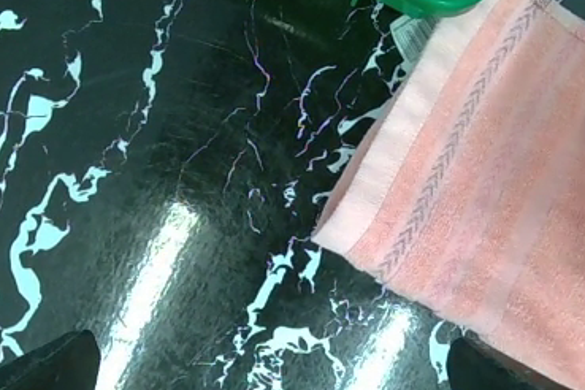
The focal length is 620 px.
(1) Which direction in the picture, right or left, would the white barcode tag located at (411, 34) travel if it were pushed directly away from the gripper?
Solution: right
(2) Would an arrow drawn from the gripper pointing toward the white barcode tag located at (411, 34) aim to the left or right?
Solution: right
